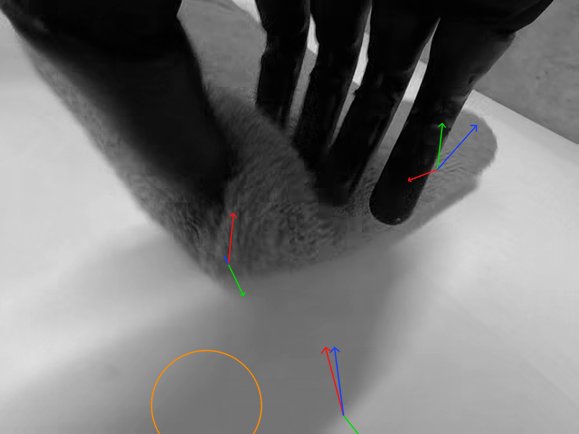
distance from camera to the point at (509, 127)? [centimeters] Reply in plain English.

The distance between the lens and the point at (509, 127) is 48.8 cm.

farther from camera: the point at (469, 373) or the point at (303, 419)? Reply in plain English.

In terms of distance to the camera, between the point at (469, 373) and the point at (303, 419) the larger belongs to the point at (469, 373).

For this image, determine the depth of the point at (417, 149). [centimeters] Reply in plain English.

The point at (417, 149) is at a depth of 11.3 cm.

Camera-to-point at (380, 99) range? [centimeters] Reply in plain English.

Looking through the camera, the point at (380, 99) is about 12.0 cm away.

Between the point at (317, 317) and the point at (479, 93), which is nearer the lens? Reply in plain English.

Of the point at (479, 93) and the point at (317, 317), nearest the camera position is the point at (317, 317).

